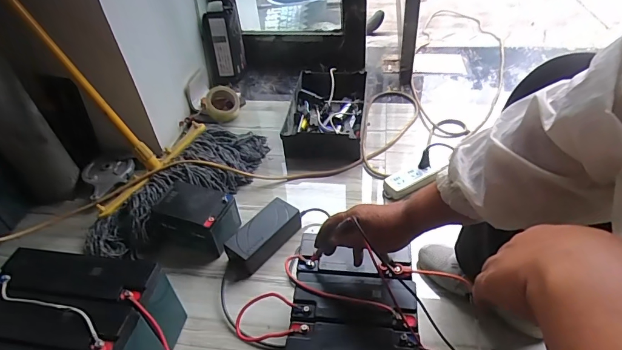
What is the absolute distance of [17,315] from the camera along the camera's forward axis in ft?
1.901

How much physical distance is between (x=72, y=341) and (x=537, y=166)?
0.619 metres

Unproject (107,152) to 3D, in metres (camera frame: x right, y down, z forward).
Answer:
(-0.572, -0.062, 1.107)

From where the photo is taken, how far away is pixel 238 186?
0.997 metres

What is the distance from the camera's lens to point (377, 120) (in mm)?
1191

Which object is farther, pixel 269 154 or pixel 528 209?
pixel 269 154

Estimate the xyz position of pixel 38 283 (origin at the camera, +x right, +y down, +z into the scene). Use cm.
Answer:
(-42.8, 17.1, 62.1)

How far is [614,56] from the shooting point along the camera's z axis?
0.923 ft

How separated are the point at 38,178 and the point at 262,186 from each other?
1.837ft

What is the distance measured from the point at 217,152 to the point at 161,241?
274 millimetres

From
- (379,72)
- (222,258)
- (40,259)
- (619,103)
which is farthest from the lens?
(379,72)

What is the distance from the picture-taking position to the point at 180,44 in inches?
48.70

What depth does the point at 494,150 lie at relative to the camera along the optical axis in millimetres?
372

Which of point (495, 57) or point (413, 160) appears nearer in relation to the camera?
point (413, 160)

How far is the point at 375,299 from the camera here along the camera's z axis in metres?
0.559

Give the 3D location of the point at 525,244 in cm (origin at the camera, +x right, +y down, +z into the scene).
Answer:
(14.1, 4.6, 25.9)

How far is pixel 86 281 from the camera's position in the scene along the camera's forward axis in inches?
24.55

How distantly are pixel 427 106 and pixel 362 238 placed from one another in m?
0.825

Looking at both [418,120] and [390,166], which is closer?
[390,166]

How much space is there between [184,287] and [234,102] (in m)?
0.660

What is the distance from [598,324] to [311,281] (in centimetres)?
44.7

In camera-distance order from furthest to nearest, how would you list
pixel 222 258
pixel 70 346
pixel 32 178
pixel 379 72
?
1. pixel 379 72
2. pixel 32 178
3. pixel 222 258
4. pixel 70 346

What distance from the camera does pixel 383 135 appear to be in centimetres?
112.7
